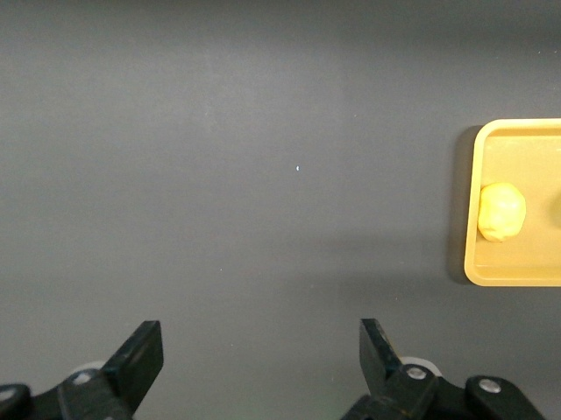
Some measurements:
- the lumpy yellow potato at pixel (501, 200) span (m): 0.091
